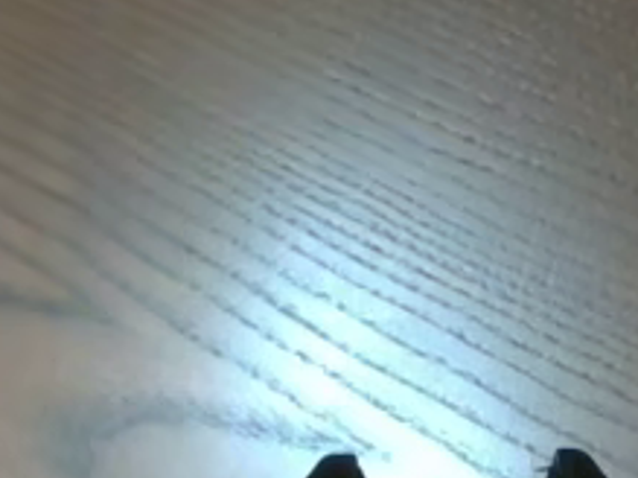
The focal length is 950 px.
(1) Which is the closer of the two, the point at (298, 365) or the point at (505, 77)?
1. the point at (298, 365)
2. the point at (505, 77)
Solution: 2
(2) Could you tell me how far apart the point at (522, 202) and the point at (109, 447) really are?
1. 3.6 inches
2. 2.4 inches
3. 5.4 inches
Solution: 3
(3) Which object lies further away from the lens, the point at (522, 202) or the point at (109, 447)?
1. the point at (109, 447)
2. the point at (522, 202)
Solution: 1
